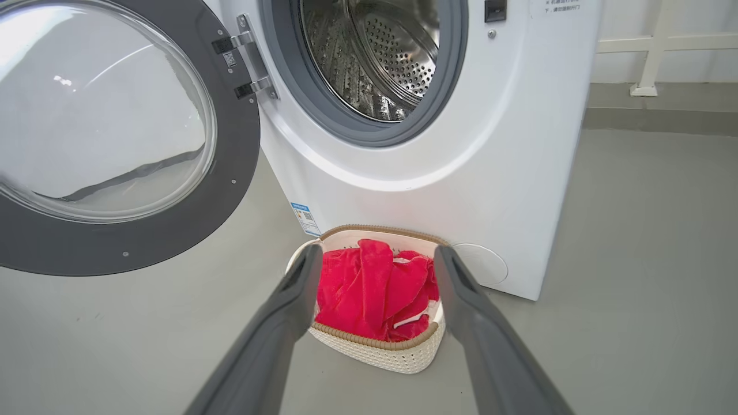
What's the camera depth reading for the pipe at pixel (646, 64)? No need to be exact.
Looks like 34 inches.

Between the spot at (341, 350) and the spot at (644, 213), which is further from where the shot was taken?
The spot at (644, 213) is farther.

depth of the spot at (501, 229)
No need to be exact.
Depth: 17 inches.

